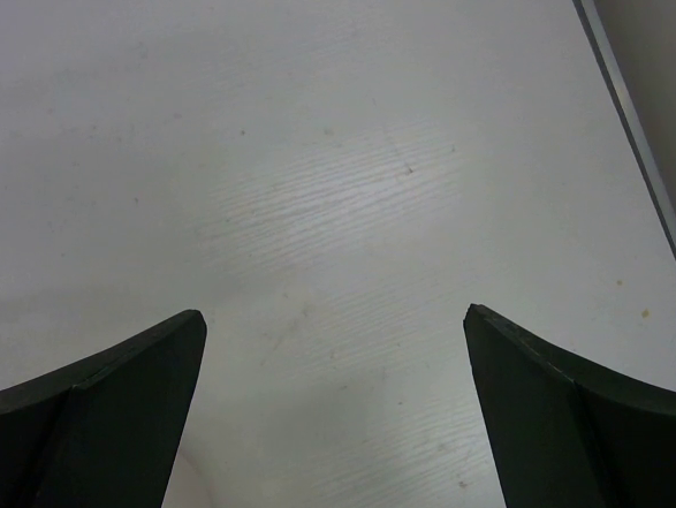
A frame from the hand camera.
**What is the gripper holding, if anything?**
Nothing; it's empty.

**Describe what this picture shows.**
Two dark gripper fingers are spread apart over a pale, speckled surface, with a greyish strip along its edge at the upper right.

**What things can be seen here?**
Two dark gripper fingers, a pale speckled surface, a greyish edge strip with a dark line, and part of a pale rounded shape.

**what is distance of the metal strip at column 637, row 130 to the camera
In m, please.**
0.360 metres.

